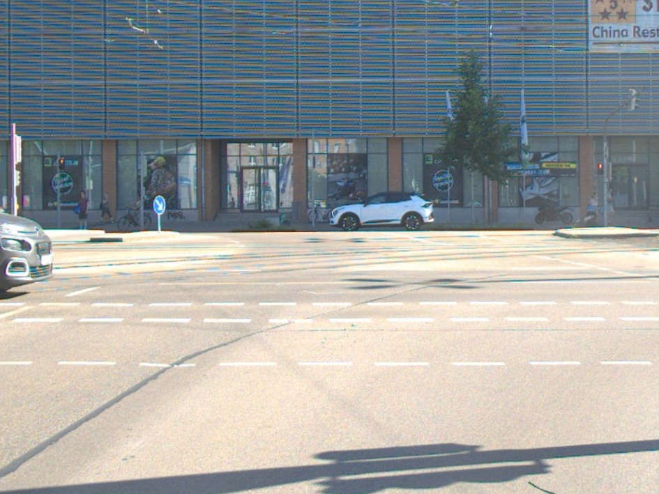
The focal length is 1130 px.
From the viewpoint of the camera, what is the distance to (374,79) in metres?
62.3

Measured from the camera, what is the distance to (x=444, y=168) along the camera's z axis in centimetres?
6268

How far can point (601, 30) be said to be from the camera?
199 ft

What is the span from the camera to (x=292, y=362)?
10.1 metres

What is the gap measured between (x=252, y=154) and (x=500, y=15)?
16304 mm

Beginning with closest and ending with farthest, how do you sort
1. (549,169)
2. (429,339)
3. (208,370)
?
(208,370), (429,339), (549,169)

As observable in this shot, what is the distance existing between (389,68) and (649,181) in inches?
638

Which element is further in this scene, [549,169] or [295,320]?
[549,169]

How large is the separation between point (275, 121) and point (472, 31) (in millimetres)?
12010

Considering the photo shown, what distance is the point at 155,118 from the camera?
6428 cm

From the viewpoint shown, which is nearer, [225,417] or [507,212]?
[225,417]

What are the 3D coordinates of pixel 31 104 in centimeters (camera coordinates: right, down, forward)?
(-1655, -762, 6499)

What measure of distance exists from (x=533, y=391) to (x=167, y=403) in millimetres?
2769

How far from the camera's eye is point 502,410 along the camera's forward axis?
7991mm

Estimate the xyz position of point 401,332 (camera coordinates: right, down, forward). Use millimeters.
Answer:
(768, 867, 12066)

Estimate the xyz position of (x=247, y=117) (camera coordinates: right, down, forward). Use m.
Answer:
(-4.53, -6.89, 63.32)

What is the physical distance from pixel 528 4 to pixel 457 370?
5413cm

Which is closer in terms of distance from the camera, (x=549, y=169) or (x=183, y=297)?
(x=183, y=297)

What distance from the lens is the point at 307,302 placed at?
48.4 feet

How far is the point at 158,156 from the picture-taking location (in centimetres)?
6475

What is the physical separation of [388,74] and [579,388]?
2144 inches

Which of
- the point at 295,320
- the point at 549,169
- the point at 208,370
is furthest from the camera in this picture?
the point at 549,169

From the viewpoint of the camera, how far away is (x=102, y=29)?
6446cm
